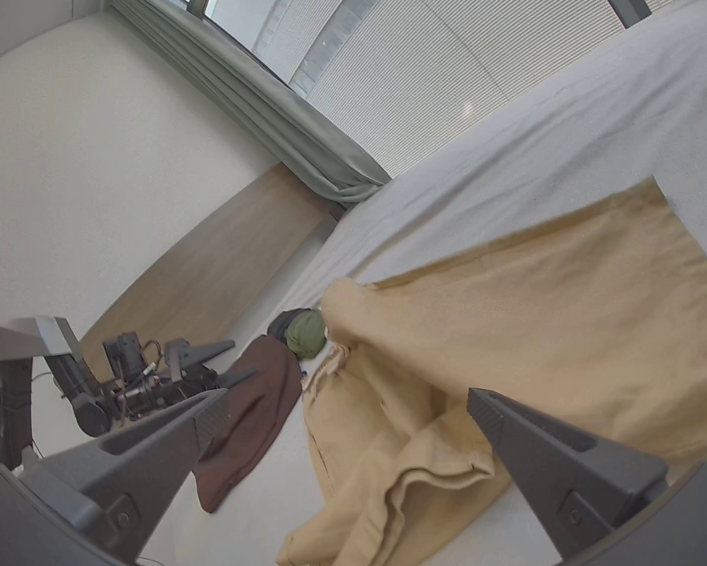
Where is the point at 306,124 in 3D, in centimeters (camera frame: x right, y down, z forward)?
(-22.6, -75.7, 108.7)

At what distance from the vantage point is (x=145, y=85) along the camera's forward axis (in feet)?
3.068

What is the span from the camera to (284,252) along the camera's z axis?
1.159m

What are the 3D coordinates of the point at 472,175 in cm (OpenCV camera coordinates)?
(25.3, -22.3, 48.7)

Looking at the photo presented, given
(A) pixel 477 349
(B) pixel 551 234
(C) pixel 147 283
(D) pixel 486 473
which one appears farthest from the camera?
(C) pixel 147 283

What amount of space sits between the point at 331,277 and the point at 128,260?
82.2 centimetres

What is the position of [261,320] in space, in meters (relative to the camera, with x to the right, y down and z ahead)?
(-0.393, 0.163, 1.063)

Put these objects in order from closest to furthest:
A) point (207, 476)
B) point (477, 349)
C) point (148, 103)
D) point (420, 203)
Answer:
point (477, 349), point (207, 476), point (420, 203), point (148, 103)

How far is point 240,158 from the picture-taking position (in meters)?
1.195

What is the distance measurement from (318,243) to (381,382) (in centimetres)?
118.1

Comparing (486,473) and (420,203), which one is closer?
(486,473)

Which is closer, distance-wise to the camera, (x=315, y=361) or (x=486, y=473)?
(x=486, y=473)

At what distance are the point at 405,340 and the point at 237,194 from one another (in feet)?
3.842

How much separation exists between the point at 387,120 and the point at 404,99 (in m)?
0.130

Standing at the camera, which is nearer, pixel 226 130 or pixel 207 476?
pixel 207 476

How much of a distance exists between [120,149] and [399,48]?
4.431 feet

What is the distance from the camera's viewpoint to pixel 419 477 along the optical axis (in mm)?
125

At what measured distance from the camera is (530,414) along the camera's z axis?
0.066m

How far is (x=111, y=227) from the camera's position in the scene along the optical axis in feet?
2.561

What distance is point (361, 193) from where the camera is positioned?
125.6 centimetres

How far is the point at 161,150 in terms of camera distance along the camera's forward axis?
0.960 m

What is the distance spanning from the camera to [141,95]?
92.0 centimetres

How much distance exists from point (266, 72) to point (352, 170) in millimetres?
683
